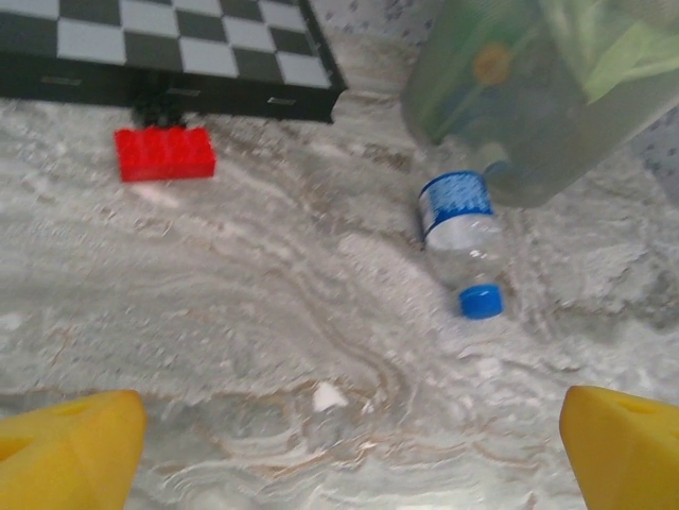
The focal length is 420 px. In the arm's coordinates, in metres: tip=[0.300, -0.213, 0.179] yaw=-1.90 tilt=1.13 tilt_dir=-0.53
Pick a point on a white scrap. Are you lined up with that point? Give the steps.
White scrap: pixel (327, 396)
Spot straight below the gripper: (233, 496)
Error right in the picture ~ 0.048 m
Error up in the picture ~ 0.057 m
Picture right, in the arm's axes = (cos(yaw), sin(yaw)) = (cos(-1.90), sin(-1.90)) = (-0.323, -0.946)
Picture up, in the arm's axes = (-sin(yaw), cos(yaw)) = (0.946, -0.323)
Move = error right * picture right + error up * picture up = 0.048 * (-0.323, -0.946) + 0.057 * (0.946, -0.323) = (0.038, -0.064) m
Goal = tip + move = (0.300, -0.213) + (0.038, -0.064) = (0.338, -0.277) m
Distance to move = sqrt(0.038**2 + (-0.064)**2) = 0.074 m
Lined up (within 0.02 m)? 0.074 >= 0.02, so no
